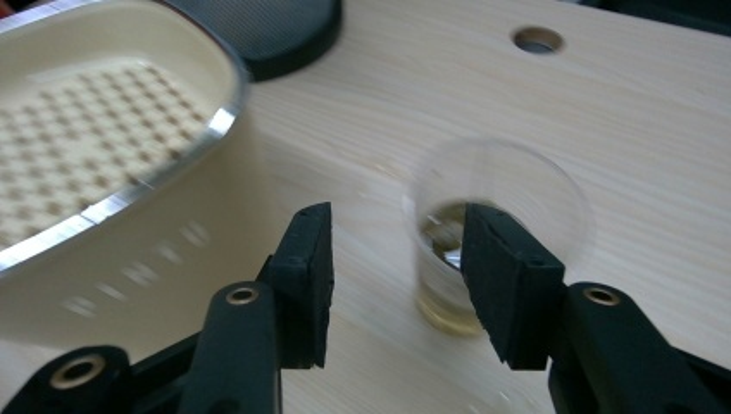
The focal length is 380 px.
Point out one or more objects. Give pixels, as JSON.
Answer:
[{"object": "cup", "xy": [440, 276]}]

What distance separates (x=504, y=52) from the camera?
0.356 meters

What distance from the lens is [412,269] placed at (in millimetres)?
233

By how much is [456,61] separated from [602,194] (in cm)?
17.7

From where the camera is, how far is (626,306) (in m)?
0.064

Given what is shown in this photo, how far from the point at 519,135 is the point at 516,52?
11.1 centimetres

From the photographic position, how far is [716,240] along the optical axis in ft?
0.774

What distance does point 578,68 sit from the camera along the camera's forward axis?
33.9 centimetres

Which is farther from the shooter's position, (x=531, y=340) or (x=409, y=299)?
(x=409, y=299)

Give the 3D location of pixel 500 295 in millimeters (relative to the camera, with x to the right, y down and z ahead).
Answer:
(29, 19, 79)

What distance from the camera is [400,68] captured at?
1.145 feet

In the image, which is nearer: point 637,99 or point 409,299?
point 409,299

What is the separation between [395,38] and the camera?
0.377m

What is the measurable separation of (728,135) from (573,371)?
33.7cm

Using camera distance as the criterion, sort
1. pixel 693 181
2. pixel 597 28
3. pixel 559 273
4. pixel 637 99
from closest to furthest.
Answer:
pixel 559 273
pixel 693 181
pixel 637 99
pixel 597 28

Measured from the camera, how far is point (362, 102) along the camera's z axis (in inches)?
12.77

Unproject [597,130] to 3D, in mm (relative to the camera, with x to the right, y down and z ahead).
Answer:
(184, -60, 294)

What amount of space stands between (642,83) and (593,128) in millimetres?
80
